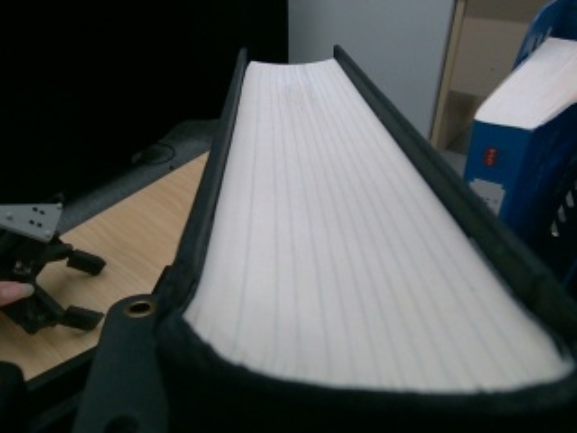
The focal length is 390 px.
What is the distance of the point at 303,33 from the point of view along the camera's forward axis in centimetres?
173.7

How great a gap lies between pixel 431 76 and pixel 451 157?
1.248ft

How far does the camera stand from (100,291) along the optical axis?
0.46 m

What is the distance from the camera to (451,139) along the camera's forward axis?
1810mm

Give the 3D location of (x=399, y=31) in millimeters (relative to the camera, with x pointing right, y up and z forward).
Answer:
(416, 697, 1493)

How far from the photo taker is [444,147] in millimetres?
1762

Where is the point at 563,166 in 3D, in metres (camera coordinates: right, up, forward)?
(0.195, 0.035, 0.288)

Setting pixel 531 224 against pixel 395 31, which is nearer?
pixel 531 224

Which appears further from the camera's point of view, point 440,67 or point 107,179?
point 107,179

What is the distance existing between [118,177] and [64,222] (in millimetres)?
336

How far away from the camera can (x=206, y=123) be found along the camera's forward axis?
2110mm

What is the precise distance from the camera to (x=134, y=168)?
1813mm

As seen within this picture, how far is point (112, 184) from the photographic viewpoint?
1.71m

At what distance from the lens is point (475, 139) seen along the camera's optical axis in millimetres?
220

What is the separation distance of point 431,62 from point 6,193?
162.7 centimetres

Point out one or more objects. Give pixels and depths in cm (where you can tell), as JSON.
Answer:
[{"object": "blue book", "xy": [516, 172], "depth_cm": 21.6}, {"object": "page block", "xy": [354, 235]}]

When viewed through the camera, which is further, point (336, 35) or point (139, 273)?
point (336, 35)

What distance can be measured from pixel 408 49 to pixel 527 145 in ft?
4.84
